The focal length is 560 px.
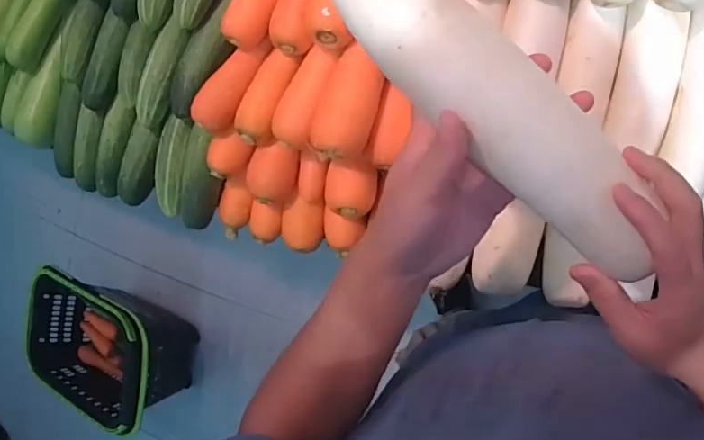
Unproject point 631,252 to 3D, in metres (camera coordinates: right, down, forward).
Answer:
(0.163, 0.023, 0.299)

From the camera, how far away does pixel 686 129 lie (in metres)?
0.449

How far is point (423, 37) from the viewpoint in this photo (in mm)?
287

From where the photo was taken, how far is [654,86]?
457 millimetres

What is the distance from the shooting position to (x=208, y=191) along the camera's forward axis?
2.191ft

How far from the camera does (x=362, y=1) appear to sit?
0.294 meters

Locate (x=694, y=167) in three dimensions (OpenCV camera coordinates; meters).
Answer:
(0.314, -0.043, 0.441)

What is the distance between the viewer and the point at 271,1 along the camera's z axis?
0.565m

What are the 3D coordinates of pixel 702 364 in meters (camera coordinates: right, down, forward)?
(0.224, 0.106, 0.308)

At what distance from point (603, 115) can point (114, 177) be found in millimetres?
643

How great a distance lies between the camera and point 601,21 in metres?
0.479

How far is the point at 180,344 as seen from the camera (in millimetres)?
1799

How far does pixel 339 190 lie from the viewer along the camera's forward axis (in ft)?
1.906
